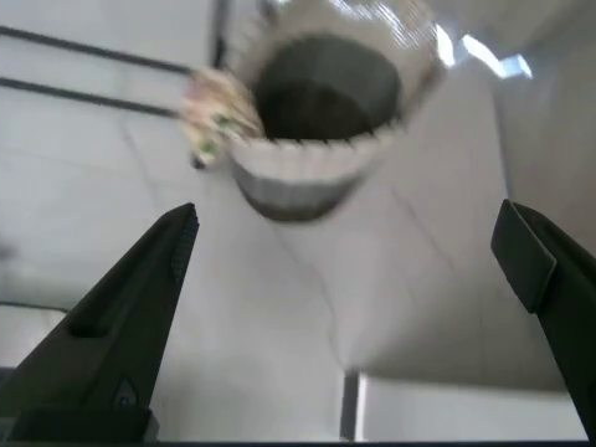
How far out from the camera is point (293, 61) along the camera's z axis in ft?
3.10

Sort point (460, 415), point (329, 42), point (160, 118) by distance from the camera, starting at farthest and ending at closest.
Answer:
point (160, 118) > point (329, 42) > point (460, 415)

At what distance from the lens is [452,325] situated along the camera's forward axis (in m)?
1.12

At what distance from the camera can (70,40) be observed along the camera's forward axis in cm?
107.0

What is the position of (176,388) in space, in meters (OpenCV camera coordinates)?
(-0.270, 0.367, 0.905)

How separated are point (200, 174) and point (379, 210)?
0.51 m

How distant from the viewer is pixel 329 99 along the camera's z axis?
1.09 metres

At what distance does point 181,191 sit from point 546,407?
34.49 inches

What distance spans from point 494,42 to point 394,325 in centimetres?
110.7

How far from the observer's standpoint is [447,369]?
1.08 m

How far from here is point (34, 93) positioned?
100.7 centimetres

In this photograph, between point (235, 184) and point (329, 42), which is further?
point (235, 184)

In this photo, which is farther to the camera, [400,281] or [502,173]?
[502,173]

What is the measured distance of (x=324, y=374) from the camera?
3.247 feet

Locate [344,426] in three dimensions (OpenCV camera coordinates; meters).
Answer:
(0.110, 0.480, 0.943)

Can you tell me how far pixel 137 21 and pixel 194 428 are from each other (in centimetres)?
106.9

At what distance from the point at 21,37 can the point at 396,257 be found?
3.723ft

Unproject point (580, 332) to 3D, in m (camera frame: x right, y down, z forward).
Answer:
(0.106, 0.041, 0.145)

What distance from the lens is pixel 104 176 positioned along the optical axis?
0.99m

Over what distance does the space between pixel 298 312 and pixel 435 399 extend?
0.43 m

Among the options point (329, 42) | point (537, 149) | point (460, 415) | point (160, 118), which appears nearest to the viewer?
point (460, 415)

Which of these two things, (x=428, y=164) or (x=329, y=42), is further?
(x=428, y=164)

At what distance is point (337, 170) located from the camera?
73.3 centimetres
